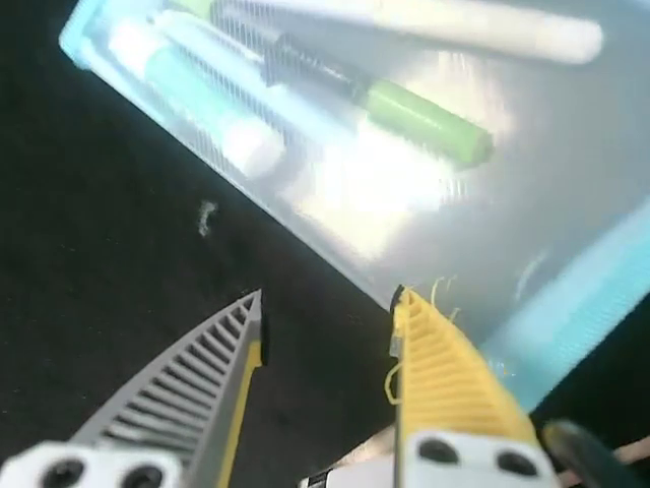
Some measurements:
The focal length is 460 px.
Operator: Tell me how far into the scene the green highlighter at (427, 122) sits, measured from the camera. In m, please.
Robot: 0.196 meters
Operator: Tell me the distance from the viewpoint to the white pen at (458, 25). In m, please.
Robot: 0.212 meters
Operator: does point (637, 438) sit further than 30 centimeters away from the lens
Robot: no
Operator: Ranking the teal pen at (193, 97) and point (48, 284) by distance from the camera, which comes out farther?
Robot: point (48, 284)
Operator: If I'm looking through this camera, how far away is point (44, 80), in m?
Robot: 0.280 meters
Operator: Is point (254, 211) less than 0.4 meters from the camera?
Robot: yes
